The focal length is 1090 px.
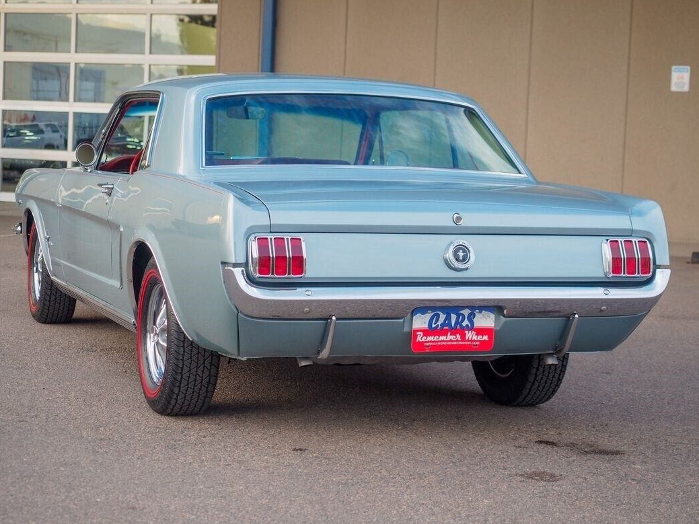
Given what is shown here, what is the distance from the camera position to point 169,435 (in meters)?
4.34

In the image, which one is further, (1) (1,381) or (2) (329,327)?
(1) (1,381)

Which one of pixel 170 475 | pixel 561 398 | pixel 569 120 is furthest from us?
pixel 569 120

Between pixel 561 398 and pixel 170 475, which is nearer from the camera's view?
pixel 170 475

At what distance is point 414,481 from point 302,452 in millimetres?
529

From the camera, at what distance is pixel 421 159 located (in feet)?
16.8

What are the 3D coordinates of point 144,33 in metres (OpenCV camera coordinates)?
(-3.29, -3.66, 17.51)

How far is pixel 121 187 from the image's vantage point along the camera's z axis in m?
5.13

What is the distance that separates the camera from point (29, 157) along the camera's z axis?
1817 centimetres

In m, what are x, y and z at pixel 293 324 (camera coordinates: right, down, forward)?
(-0.20, 0.23, 3.96)

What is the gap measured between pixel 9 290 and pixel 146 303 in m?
4.14

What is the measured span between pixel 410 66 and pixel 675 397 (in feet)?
37.3

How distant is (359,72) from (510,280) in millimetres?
12580

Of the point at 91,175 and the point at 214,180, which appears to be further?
the point at 91,175

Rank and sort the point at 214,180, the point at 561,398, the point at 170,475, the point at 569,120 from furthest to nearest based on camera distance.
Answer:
the point at 569,120 > the point at 561,398 > the point at 214,180 > the point at 170,475

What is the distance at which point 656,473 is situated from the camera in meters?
4.07

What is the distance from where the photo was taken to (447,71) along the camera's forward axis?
1619 centimetres

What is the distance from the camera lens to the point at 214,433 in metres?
4.40

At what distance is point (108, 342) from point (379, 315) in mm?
2854

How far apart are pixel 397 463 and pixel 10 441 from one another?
1475 mm

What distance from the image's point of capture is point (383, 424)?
468cm

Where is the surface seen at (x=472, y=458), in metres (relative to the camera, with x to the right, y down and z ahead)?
(0.47, 0.75, 4.18)

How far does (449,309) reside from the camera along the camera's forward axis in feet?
13.6
